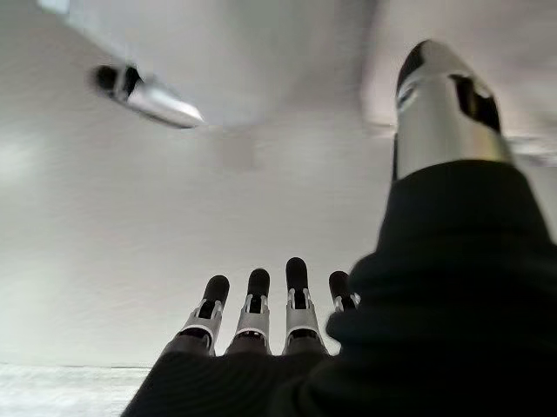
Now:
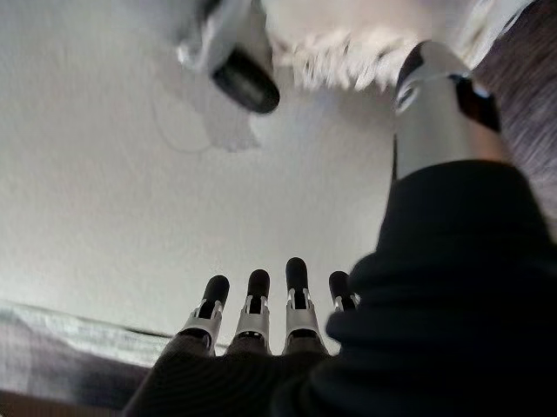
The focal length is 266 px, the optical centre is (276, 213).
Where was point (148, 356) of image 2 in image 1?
hidden
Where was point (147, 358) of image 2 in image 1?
hidden
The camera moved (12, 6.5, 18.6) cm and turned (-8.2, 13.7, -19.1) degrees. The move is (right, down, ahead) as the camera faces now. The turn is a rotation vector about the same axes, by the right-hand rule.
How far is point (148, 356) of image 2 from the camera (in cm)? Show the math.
Same point in image 1: hidden, so can't triangulate
Depth ≈ 62.5 cm
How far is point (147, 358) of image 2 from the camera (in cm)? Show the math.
Same point in image 1: hidden, so can't triangulate
Depth ≈ 62.6 cm
